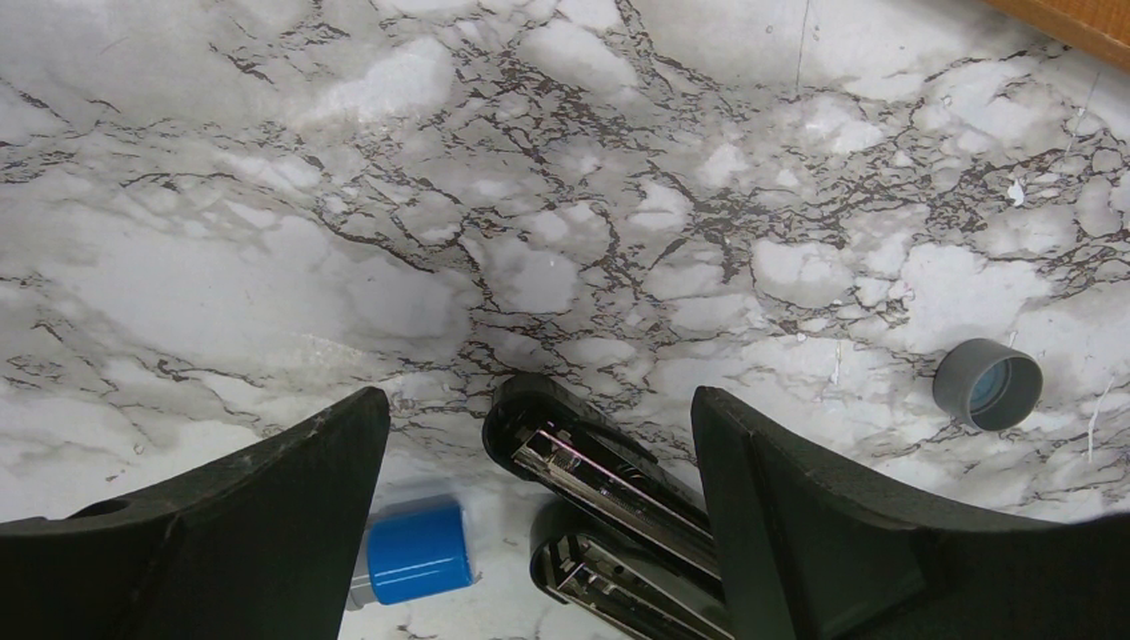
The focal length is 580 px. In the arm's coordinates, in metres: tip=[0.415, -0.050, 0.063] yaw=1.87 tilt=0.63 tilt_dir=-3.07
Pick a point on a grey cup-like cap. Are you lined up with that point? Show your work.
Grey cup-like cap: at (986, 379)
Spot straight below the gripper: (524, 346)
Gap right in the image ≈ 0.181 m
Gap up in the image ≈ -0.021 m
Image right, in the arm's axes = (cos(yaw), sin(yaw)) = (cos(1.87), sin(1.87)) = (-0.295, 0.956)
Image up, in the arm's axes = (-sin(yaw), cos(yaw)) = (-0.956, -0.295)
Move = gap right × image right + gap up × image up = 0.181 × (-0.295, 0.956) + (-0.021) × (-0.956, -0.295) = (-0.033, 0.179) m
Goal = tip + move = (0.415, -0.050) + (-0.033, 0.179) = (0.382, 0.129) m
Length of the move = √((-0.033)² + 0.179²) = 0.182 m
Lined up (within 0.02 m)? 0.182 ≥ 0.02, so no
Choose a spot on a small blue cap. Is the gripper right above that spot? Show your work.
Small blue cap: at (417, 543)
Spot straight below the gripper: (524, 346)
Gap right in the image ≈ -0.038 m
Gap up in the image ≈ -0.061 m
Image right, in the arm's axes = (cos(yaw), sin(yaw)) = (cos(1.87), sin(1.87)) = (-0.295, 0.956)
Image up, in the arm's axes = (-sin(yaw), cos(yaw)) = (-0.956, -0.295)
Move = gap right × image right + gap up × image up = -0.038 × (-0.295, 0.956) + (-0.061) × (-0.956, -0.295) = (0.070, -0.018) m
Goal = tip + move = (0.415, -0.050) + (0.070, -0.018) = (0.485, -0.068) m
Length of the move = √(0.070² + (-0.018)²) = 0.072 m
Lined up (within 0.02 m)? 0.072 ≥ 0.02, so no
